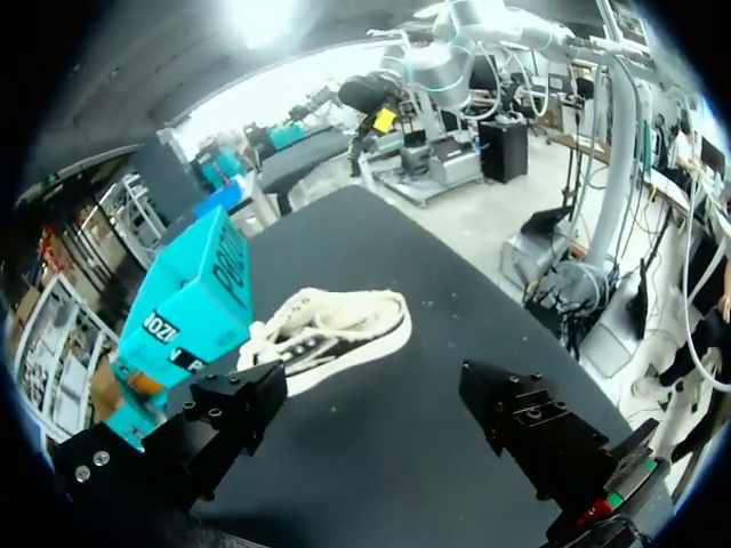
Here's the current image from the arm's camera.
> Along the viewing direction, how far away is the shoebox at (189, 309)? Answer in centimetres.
30.4 cm
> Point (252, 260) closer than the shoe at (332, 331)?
no
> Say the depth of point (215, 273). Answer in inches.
14.1 in
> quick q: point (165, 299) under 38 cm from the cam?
no
